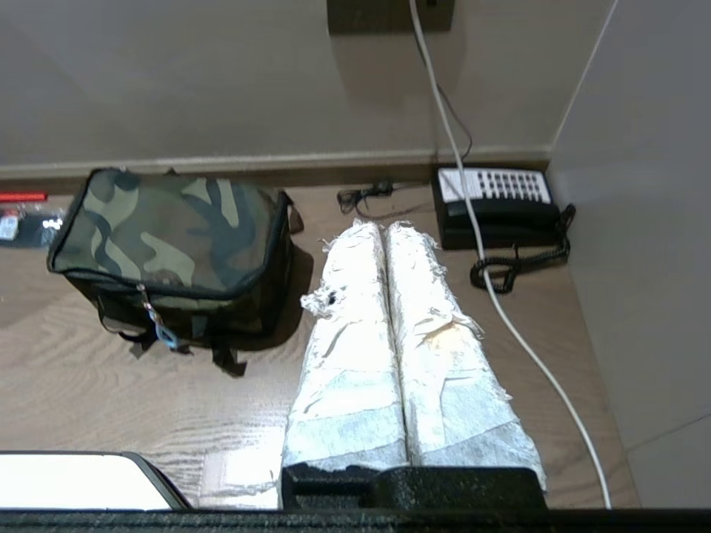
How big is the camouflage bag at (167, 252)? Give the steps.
Real size ≈ 34.6 cm
Endpoints: (66, 219), (285, 292)
Apparent size = √((285 − 66)² + (292 − 219)²) = 231 px
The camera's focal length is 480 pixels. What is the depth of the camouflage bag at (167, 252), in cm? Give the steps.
Distance from the camera = focal length × real size ÷ apparent size = 480 × 34.6 ÷ 231 = 71.9 cm
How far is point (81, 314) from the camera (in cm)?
82.9
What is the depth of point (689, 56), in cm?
51.9
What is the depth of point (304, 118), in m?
0.83
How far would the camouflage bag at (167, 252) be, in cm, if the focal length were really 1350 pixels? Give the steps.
Distance from the camera = focal length × real size ÷ apparent size = 1350 × 34.6 ÷ 231 = 202.2 cm
